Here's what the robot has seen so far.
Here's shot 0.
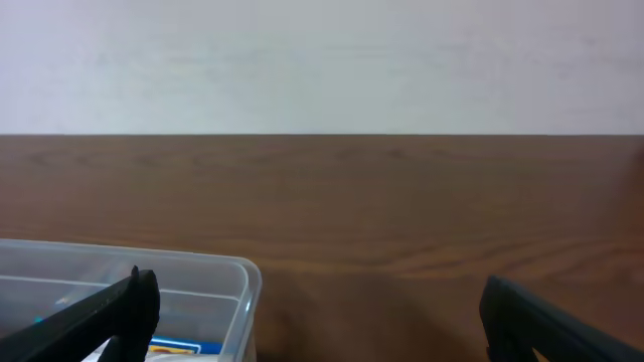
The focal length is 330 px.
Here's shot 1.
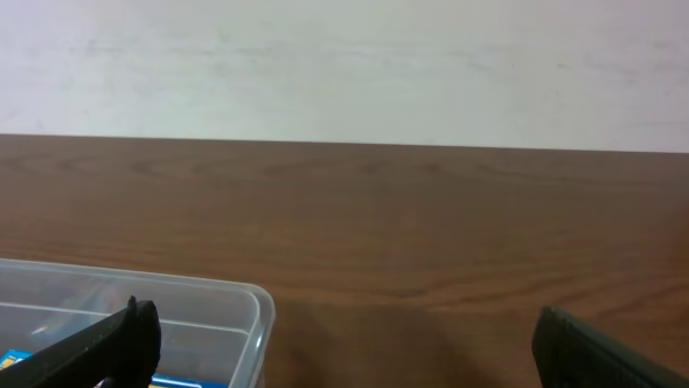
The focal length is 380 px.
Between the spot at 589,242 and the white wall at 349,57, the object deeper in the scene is the white wall at 349,57.
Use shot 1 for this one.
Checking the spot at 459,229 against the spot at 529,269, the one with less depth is the spot at 529,269.
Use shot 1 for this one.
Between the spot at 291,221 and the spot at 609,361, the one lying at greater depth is the spot at 291,221.
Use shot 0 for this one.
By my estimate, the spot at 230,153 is 56.0 cm from the camera.
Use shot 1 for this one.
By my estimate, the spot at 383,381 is 26.1 cm from the camera.
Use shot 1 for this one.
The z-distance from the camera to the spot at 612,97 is 55.8 cm.
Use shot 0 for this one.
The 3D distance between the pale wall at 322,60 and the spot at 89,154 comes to 43.9 cm.
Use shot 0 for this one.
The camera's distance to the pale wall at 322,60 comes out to 55.2 cm.
